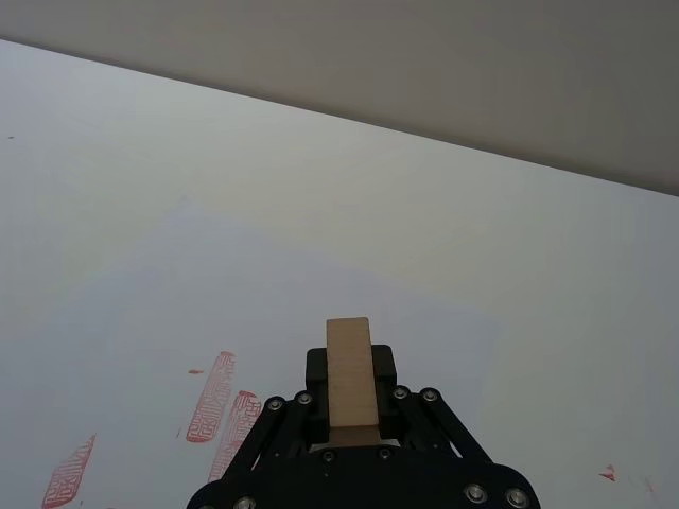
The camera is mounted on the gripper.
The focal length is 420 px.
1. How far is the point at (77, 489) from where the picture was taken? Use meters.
approx. 0.153 meters
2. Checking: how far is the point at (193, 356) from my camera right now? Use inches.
approx. 7.5 inches
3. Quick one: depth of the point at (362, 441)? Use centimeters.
approx. 14.7 centimeters
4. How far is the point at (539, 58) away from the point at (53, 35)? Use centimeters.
approx. 47.4 centimeters
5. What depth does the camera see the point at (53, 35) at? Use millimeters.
approx. 437 millimeters
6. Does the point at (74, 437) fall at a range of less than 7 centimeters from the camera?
no
